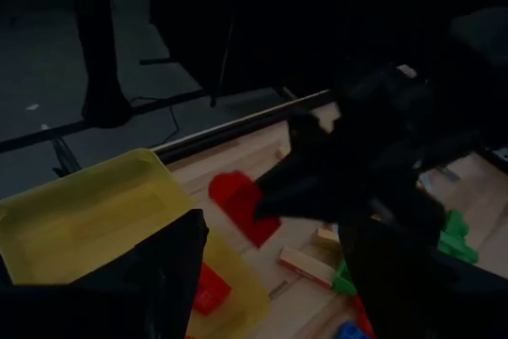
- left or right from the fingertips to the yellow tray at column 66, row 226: Left.
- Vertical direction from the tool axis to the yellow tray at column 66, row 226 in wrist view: Down.
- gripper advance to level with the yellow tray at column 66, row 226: 23.2 cm.
